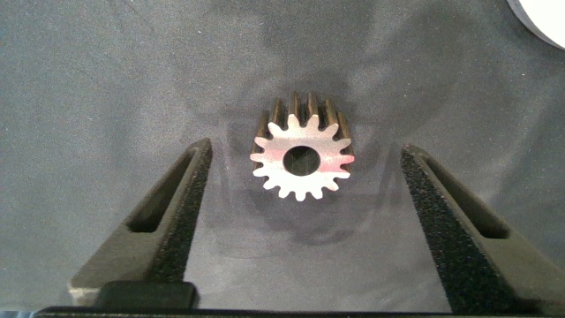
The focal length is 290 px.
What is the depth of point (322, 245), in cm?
18.0
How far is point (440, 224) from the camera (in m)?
0.093
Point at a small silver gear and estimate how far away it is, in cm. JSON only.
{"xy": [303, 155], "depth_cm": 12.4}
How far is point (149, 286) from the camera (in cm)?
6.1
